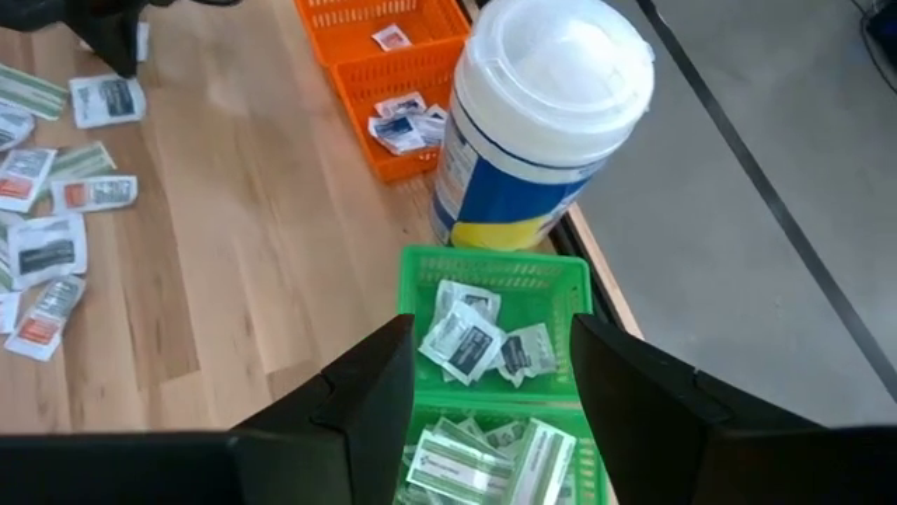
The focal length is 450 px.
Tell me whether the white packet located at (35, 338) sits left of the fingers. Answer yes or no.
yes
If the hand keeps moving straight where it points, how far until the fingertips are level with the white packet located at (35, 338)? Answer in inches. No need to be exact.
8 in
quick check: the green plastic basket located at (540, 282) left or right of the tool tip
right
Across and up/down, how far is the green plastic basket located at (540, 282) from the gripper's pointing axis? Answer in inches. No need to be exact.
3 in to the right, then 4 in down
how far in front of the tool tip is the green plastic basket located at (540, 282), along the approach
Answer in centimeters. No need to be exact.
27 cm
